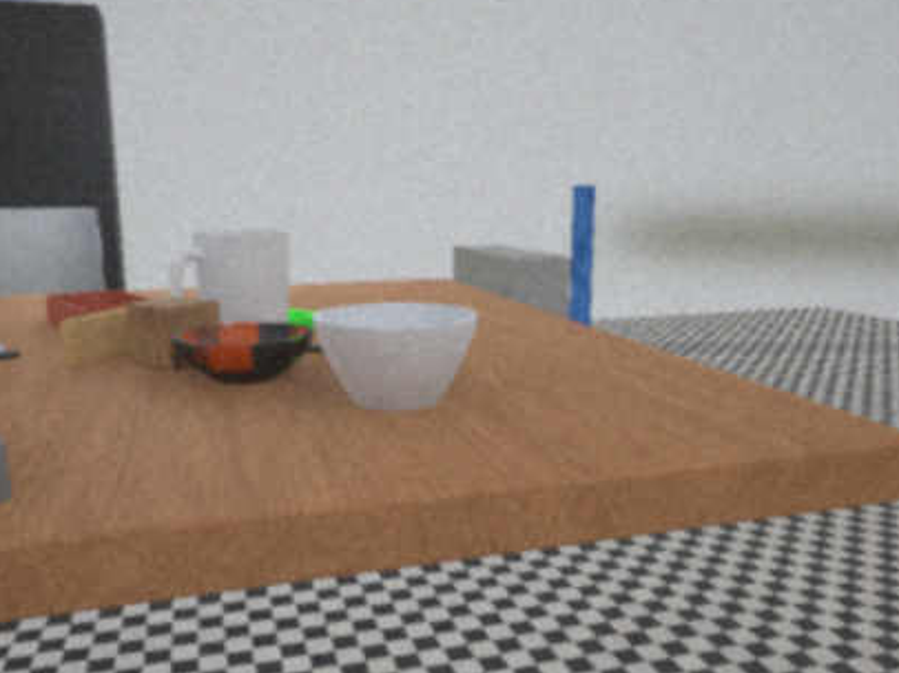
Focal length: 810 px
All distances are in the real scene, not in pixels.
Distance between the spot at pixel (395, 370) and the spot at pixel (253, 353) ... 9.9 centimetres
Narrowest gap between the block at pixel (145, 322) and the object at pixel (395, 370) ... 11.8 centimetres
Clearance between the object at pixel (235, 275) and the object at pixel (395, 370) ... 14.6 centimetres
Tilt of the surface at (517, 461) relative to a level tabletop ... 0°
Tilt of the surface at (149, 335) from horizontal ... 90°
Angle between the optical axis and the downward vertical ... 80°
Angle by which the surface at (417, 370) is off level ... 65°
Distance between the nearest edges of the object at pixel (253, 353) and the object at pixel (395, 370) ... 2.6 centimetres
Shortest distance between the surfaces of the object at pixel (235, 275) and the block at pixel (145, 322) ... 1.0 centimetres
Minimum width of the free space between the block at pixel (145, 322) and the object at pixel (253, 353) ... 0.9 centimetres
